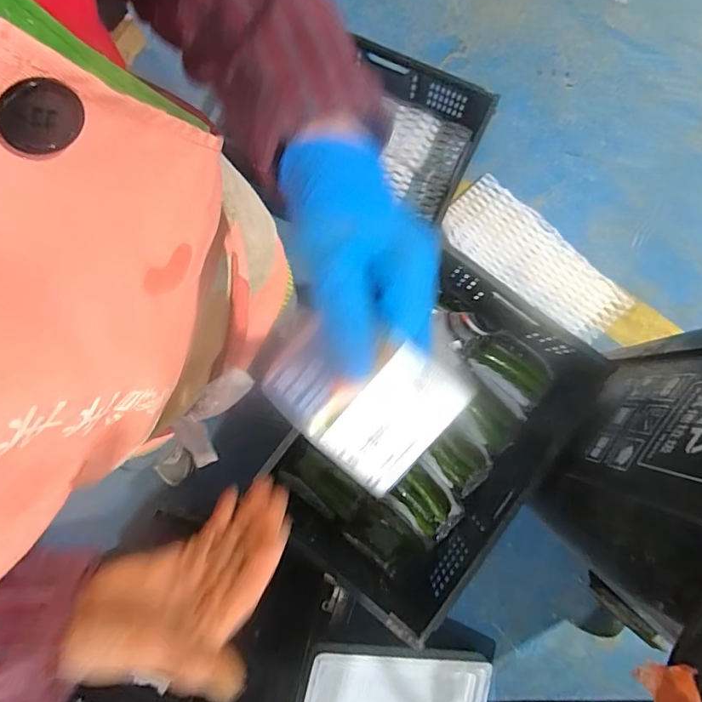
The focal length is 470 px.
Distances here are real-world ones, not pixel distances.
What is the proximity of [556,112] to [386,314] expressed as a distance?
4.862 feet

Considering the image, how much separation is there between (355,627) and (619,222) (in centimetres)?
125.2

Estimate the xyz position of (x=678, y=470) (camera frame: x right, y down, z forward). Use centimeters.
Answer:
(40.6, 14.7, 59.5)

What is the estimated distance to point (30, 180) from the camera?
0.487 feet

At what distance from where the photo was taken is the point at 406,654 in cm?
110.2

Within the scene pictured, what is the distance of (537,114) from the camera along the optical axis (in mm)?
1378

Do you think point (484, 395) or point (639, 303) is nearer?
point (484, 395)

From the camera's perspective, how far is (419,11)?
1466 mm

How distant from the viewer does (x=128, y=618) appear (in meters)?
0.305

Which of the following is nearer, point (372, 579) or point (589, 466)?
point (589, 466)

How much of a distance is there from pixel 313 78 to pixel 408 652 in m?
1.196

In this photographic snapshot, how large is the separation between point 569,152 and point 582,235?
0.259 metres

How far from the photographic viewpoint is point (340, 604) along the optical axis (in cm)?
114.4

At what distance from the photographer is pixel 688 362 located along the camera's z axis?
749 mm

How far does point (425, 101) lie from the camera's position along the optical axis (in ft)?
4.110

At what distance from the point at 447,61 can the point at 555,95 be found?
34.8cm

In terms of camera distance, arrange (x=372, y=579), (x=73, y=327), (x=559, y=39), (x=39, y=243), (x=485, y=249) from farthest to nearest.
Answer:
(x=559, y=39), (x=485, y=249), (x=372, y=579), (x=73, y=327), (x=39, y=243)

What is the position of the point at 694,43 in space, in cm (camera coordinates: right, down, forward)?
(112.3, -100.4, 146.4)

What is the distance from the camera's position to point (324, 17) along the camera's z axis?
23.4cm

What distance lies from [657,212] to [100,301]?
61.59 inches

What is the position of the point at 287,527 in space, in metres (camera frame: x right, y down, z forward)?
(-0.048, 0.132, 0.370)

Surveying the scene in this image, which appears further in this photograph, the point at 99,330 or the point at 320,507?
the point at 320,507

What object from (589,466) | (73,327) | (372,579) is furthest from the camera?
(372,579)
